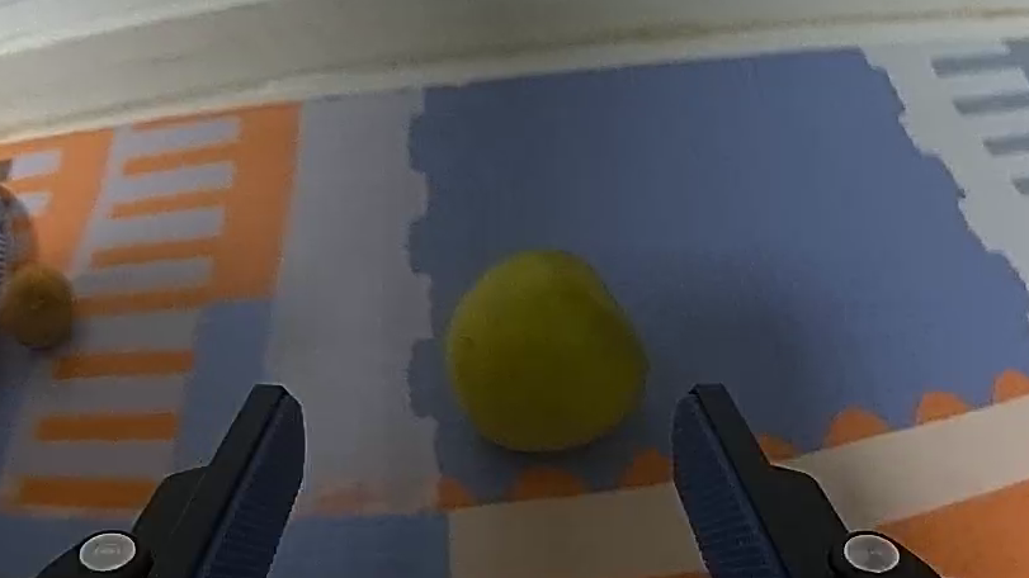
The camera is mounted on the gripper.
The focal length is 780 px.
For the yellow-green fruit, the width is 0.046 meters.
